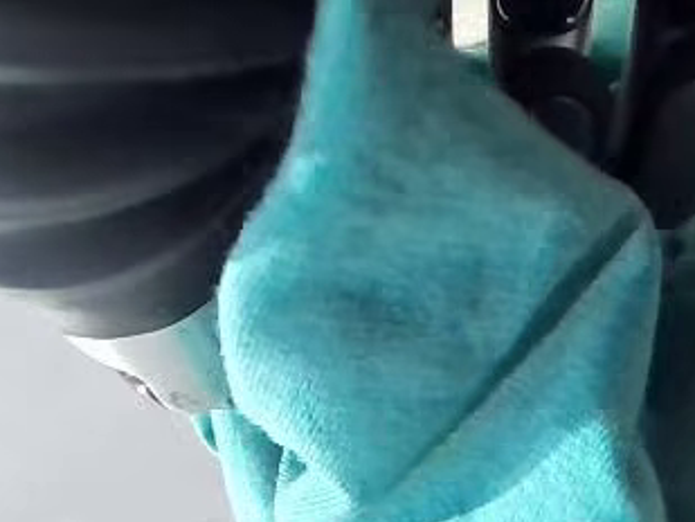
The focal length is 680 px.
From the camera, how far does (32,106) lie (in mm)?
58

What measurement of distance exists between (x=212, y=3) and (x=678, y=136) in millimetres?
62

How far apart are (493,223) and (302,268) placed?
0.055 ft

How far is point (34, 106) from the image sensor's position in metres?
0.058

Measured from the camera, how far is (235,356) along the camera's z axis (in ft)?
0.211

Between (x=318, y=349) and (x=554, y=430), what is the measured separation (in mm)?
23

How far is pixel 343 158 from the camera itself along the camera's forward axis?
56 millimetres

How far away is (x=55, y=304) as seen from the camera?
0.262 feet

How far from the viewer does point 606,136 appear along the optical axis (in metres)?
0.092

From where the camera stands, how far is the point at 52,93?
0.190 feet

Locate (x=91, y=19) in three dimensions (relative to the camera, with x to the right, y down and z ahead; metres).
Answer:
(-0.017, -0.017, 0.052)

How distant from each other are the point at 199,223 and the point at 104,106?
0.048 ft

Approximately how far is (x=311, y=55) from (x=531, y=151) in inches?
0.75

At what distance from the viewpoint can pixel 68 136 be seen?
6.0 centimetres

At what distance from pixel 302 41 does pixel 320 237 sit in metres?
0.016

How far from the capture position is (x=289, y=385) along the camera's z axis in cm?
6.3

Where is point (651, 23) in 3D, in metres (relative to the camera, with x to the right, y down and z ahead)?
(0.035, -0.028, 0.078)

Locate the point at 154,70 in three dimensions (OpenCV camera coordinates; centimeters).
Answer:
(-1.5, -1.5, 5.7)
